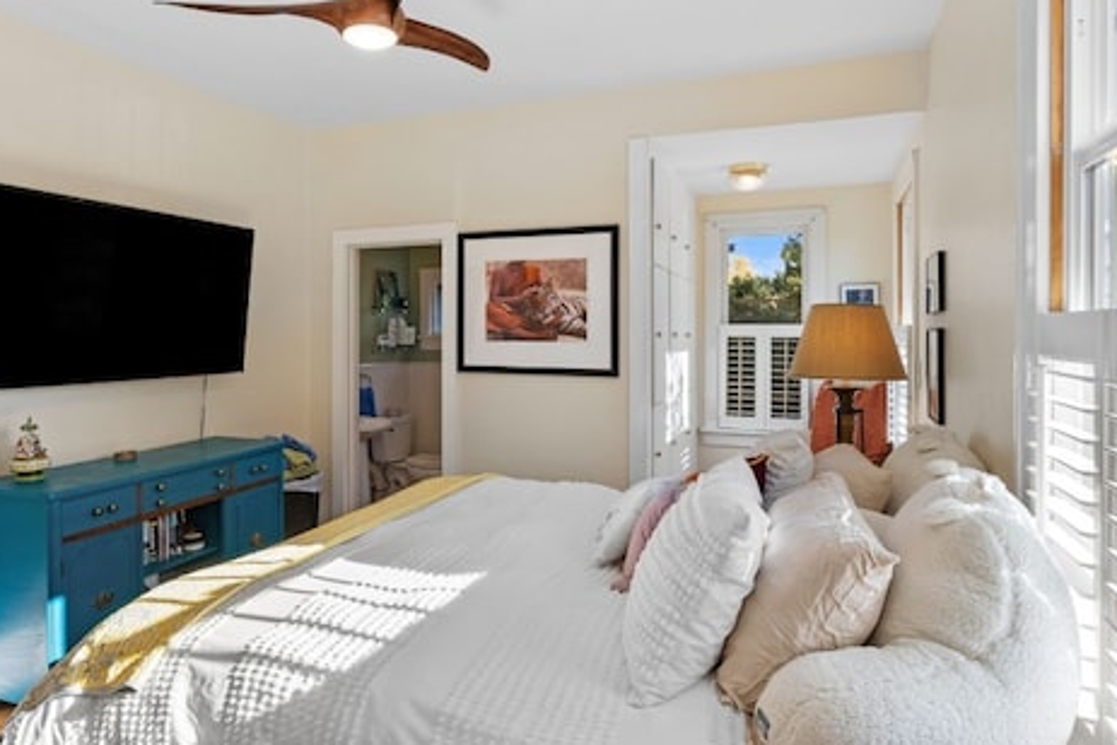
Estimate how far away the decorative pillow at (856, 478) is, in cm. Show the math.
Edge pixels: (814, 454), (887, 507)
True size ≈ 25.9 cm
Size in pixels = √((887 − 814)² + (507 − 454)²) = 90 px
Focal length ≈ 750 px
Distance from the camera = focal length × true size / size in pixels = 750 × 25.9 / 90 = 215.8 cm
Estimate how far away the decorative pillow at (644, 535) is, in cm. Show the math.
Edge pixels: (690, 474), (618, 591)
True size ≈ 38.4 cm
Size in pixels = √((690 − 618)² + (591 − 474)²) = 137 px
Distance from the camera = focal length × true size / size in pixels = 750 × 38.4 / 137 = 210.2 cm
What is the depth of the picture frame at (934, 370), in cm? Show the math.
Edge pixels: (935, 327), (935, 423)
True size ≈ 36.0 cm
Size in pixels = 423 − 327 = 96 px
Distance from the camera = focal length × true size / size in pixels = 750 × 36.0 / 96 = 281.2 cm
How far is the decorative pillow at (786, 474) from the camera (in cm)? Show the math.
Edge pixels: (769, 434), (769, 508)
True size ≈ 20.8 cm
Size in pixels = 508 − 434 = 74 px
Distance from the camera = focal length × true size / size in pixels = 750 × 20.8 / 74 = 210.8 cm
